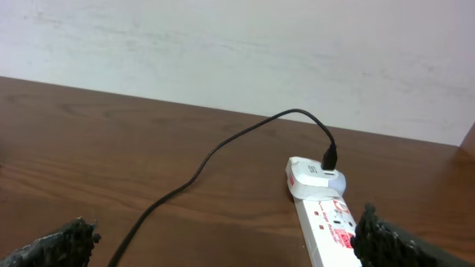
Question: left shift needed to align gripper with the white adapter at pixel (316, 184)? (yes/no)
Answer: no

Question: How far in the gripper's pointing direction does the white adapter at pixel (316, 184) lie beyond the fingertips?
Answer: 8.2in

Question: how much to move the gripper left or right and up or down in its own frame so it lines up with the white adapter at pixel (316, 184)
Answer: 4.8in right, 4.3in down

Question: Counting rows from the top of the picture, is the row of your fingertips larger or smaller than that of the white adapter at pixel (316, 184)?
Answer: larger

